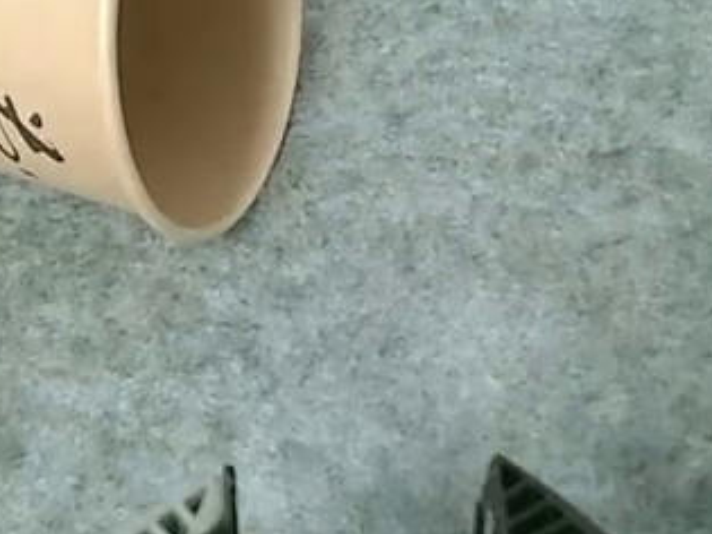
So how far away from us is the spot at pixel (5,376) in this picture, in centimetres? ~19.3 centimetres
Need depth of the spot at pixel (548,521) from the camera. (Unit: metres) ~0.118 metres
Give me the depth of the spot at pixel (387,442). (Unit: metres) ~0.182 metres
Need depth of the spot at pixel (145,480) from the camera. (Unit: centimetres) ~18.3 centimetres
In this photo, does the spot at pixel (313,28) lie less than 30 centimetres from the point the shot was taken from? yes
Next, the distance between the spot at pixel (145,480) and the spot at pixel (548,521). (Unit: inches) ~3.5 inches
